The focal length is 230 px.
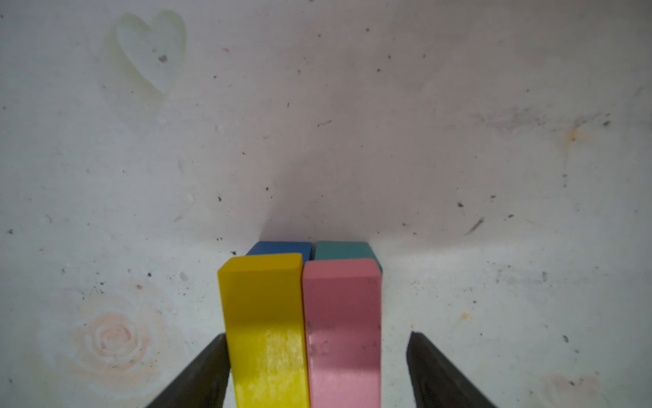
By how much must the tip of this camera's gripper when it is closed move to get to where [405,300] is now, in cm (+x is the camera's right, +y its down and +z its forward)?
(5.0, -0.5, 3.7)

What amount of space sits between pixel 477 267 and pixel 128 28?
209mm

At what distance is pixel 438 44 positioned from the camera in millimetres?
106

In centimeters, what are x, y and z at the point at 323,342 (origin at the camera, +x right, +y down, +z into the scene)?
(0.1, 4.5, 8.6)

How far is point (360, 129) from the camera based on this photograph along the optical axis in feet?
0.374

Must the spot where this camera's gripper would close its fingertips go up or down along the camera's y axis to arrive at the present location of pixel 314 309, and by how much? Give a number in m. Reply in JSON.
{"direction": "up", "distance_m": 0.018}

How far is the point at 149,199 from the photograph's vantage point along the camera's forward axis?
123 mm

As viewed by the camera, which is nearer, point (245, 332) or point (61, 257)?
point (245, 332)

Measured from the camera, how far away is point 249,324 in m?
0.085

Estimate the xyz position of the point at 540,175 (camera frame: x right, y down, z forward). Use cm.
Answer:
(11.3, -1.9, 11.7)

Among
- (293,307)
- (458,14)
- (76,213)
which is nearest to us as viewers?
(293,307)

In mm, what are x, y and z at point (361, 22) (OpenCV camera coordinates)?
(19, -83, 105)

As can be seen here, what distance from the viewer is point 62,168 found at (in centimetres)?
12.0

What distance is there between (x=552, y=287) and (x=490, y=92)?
107 mm

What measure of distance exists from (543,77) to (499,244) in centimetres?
7.8

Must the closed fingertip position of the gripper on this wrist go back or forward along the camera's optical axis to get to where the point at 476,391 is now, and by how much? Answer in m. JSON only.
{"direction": "back", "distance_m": 0.031}

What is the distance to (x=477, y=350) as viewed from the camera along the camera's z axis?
0.137 metres

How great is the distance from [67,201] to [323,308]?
0.491 ft

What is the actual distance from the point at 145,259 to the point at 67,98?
0.084 meters

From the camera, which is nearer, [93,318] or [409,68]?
[409,68]

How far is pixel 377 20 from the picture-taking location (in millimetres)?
105

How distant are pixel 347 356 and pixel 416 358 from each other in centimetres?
2.5

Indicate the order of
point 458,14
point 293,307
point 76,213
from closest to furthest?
point 293,307 < point 458,14 < point 76,213

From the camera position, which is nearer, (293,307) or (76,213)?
(293,307)

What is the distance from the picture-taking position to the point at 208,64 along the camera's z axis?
11.0 centimetres

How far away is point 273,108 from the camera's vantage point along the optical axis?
113mm

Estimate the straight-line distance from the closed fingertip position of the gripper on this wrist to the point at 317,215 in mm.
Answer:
58
